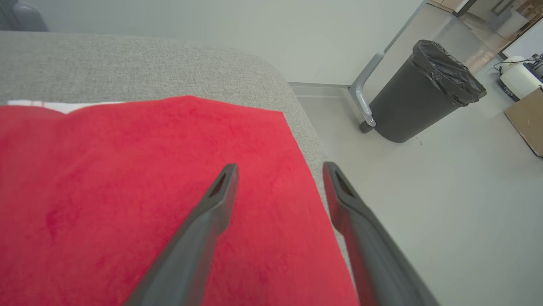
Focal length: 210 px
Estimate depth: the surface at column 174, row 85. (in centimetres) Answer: 22.4 centimetres
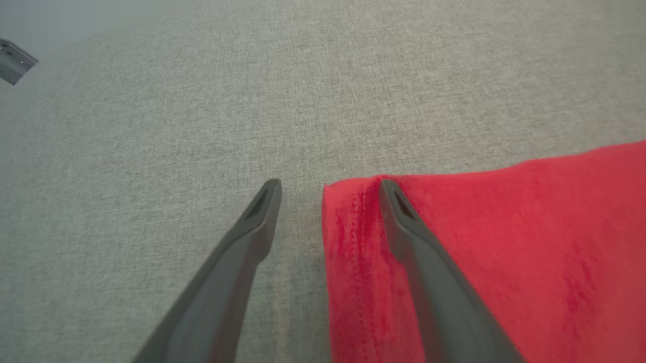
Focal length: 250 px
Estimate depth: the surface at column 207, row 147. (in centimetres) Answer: 13.5 centimetres
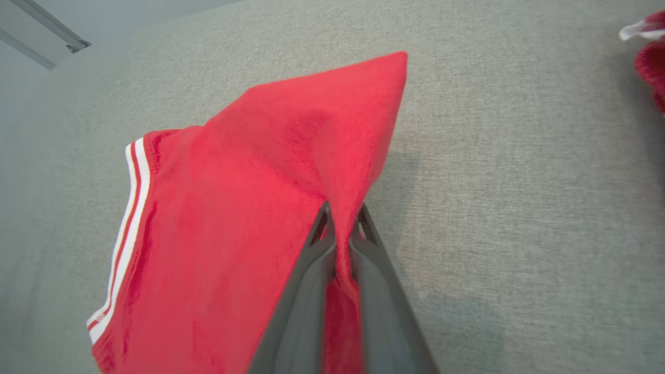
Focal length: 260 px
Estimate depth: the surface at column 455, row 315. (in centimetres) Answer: 13.2 centimetres
